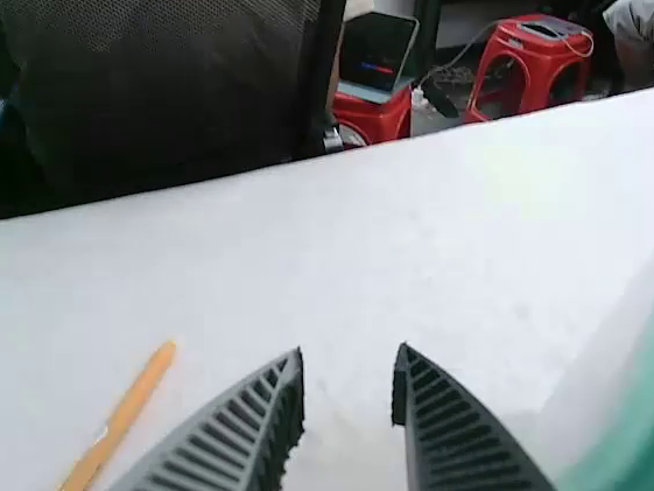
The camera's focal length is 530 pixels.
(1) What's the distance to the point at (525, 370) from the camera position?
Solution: The point at (525, 370) sits about 32.1cm away.
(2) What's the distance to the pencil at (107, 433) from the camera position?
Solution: The pencil at (107, 433) sits about 28.7cm away.
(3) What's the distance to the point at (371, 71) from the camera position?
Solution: The point at (371, 71) sits about 127.2cm away.
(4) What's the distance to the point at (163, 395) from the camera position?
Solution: The point at (163, 395) sits about 30.8cm away.
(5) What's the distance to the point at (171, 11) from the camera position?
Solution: The point at (171, 11) sits about 50.4cm away.
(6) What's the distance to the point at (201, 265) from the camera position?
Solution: The point at (201, 265) sits about 39.1cm away.
